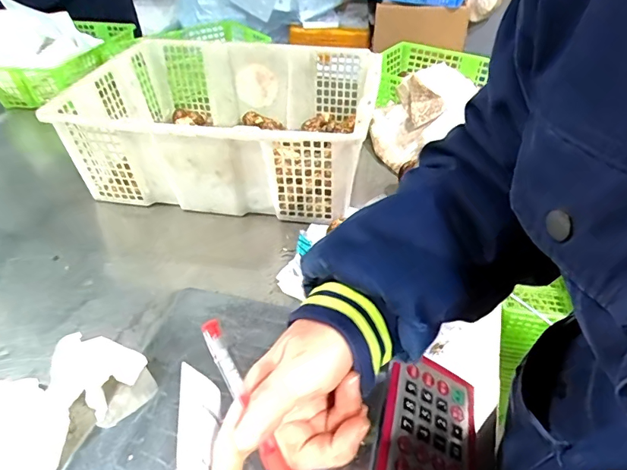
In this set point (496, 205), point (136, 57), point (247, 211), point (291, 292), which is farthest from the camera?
point (136, 57)

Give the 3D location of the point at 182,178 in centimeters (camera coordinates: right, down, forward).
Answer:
(-19.4, -8.4, 66.4)

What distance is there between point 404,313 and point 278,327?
0.18 metres

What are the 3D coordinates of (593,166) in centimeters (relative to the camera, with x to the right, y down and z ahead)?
(11.1, -2.7, 17.7)

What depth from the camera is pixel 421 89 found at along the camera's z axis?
82.5 cm

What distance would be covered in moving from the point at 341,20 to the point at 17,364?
1.94 metres

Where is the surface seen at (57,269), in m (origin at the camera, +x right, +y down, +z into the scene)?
(-0.356, 0.048, 0.622)

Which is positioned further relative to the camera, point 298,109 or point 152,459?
point 298,109

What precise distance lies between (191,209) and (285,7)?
1.49 metres

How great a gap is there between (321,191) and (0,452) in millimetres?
470

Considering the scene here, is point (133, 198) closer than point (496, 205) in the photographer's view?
No

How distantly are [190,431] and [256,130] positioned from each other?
0.42m

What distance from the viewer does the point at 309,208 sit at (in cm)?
67.5

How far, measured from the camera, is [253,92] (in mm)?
850

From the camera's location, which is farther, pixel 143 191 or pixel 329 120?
pixel 329 120

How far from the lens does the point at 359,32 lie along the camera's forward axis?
205.7 cm

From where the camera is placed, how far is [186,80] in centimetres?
88.2

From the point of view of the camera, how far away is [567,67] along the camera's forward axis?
0.614 feet

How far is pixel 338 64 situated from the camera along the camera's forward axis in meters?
0.83

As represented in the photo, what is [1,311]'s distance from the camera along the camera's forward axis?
564mm

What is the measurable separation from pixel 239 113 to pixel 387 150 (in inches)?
12.22

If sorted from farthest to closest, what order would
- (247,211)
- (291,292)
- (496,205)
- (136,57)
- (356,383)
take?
(136,57) > (247,211) > (291,292) > (496,205) > (356,383)

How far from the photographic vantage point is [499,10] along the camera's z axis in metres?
2.00
